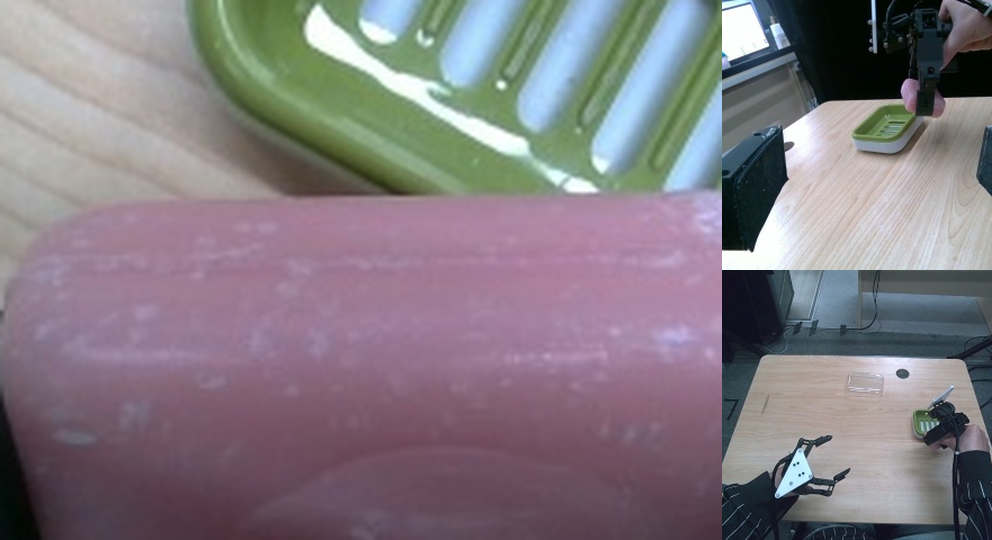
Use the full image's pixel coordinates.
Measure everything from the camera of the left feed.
the surface at column 287, row 76 observed depth (mm): 126
straight-line distance the green soap dish located at column 612, row 20 to the pink soap bar located at column 431, row 441 (mm): 116
the green soap dish located at column 612, row 20 depth (mm): 153
deeper object, the surface at column 120, row 175 vs the pink soap bar located at column 431, row 441: surface at column 120, row 175
farther from lens, the surface at column 676, row 91 or the surface at column 539, row 453: surface at column 676, row 91
camera depth of the surface at column 486, row 523 (mm): 67
